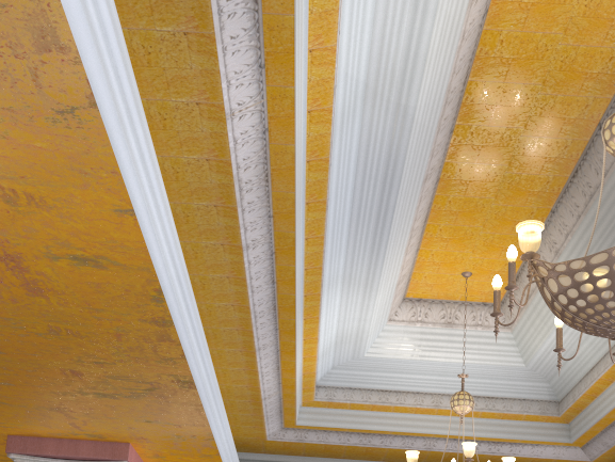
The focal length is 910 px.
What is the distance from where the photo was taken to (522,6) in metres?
5.32

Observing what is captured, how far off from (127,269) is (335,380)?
497 centimetres

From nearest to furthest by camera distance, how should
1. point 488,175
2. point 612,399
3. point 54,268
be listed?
point 54,268 → point 488,175 → point 612,399

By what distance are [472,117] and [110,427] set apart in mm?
3522

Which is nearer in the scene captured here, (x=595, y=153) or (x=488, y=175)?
(x=595, y=153)

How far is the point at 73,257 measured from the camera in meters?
4.34

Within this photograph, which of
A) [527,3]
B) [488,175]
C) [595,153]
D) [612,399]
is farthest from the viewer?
[612,399]

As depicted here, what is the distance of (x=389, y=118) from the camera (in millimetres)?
5395

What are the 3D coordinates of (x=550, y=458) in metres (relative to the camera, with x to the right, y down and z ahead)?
(2.53, 2.30, 9.26)

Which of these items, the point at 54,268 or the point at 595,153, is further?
the point at 595,153

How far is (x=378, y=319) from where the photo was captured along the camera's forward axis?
8259 millimetres

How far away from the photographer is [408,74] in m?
5.05

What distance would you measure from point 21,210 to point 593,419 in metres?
6.15

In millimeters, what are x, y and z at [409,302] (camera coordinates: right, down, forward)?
(960, 663, 8719)

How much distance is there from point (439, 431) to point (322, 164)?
4708 millimetres

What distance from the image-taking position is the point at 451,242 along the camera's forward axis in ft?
25.3

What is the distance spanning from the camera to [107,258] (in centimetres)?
433

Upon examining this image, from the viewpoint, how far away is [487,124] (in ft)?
20.5

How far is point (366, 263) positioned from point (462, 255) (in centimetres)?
124

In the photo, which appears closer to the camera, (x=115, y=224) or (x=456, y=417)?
(x=115, y=224)

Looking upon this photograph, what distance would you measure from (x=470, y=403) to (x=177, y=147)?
4.05m

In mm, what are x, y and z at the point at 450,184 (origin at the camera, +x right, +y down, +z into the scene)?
(1025, -310, 6910)

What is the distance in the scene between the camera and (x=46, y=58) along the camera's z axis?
3.07m
